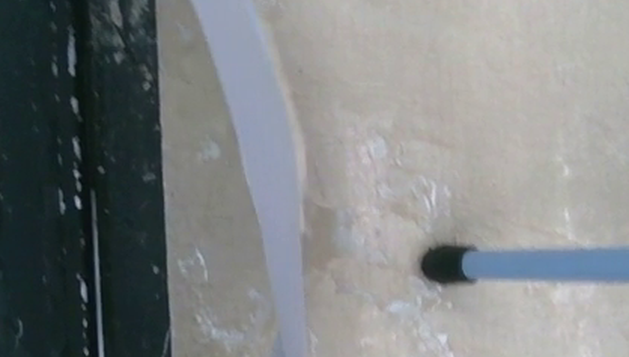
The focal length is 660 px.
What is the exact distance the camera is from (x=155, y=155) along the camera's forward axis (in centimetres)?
32.1

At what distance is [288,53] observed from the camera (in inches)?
12.50

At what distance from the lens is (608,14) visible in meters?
0.32

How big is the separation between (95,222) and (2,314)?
0.06 m

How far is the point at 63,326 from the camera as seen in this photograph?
31.4cm

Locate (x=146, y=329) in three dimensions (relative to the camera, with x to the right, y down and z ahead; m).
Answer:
(-0.083, 0.074, 0.318)

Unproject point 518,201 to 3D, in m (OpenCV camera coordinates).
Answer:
(0.098, 0.011, 0.316)

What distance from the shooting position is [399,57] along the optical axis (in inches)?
12.49

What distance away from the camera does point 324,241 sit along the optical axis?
317 millimetres

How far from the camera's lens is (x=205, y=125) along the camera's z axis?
1.043ft

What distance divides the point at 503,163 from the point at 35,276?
0.765 feet

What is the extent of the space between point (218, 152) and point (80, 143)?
0.07m

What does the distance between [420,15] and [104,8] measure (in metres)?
0.15

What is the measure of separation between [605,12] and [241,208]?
197 mm

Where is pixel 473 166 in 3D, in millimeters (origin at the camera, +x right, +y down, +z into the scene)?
(76, -5, 317)

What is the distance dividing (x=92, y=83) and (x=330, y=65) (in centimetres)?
11.6

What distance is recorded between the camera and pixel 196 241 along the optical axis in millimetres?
317

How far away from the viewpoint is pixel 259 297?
0.32 meters
